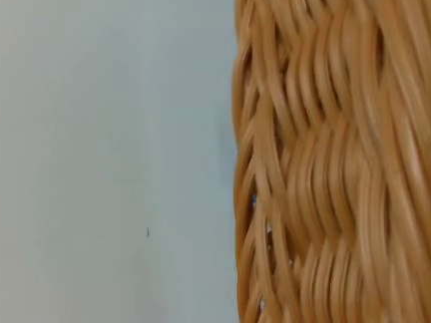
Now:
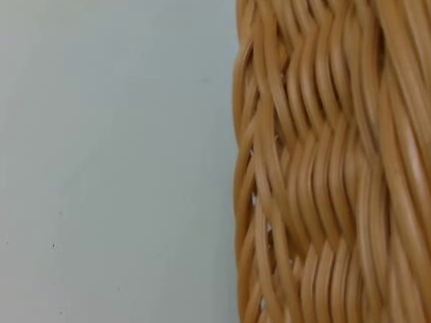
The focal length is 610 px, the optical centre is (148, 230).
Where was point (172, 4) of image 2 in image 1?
[28, 170]
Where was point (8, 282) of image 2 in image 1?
out of view
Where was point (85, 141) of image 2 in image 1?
out of view
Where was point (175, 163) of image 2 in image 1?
out of view
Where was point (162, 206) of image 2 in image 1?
out of view
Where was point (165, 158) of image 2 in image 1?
[19, 321]
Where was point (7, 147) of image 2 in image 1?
out of view
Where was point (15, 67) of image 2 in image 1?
out of view
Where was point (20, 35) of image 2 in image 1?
out of view
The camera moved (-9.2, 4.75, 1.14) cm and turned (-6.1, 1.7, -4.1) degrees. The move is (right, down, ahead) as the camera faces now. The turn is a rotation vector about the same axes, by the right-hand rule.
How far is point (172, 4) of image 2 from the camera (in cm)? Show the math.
Match in image 1: (28, 170)
Lens distortion: small
With the camera's turn undone = (28, 170) rotated by (6.1, -1.7, 4.1) degrees = (14, 94)
Parallax in x = 14 - 172 = -158 px
Pixels from centre = 14 - 148 = -134 px
Depth = (focal length × move right - pixels from centre × move ahead) / parallax = (610 × (-9.2) - (-134) × 1.14) / (-158) = (-5612 - (-152.76)) / (-158) = -5459.24 / (-158) = 34.6 cm
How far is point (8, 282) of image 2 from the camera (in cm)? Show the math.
Match in image 1: out of view, so can't triangulate
Depth by eye ≈ 27.0 cm
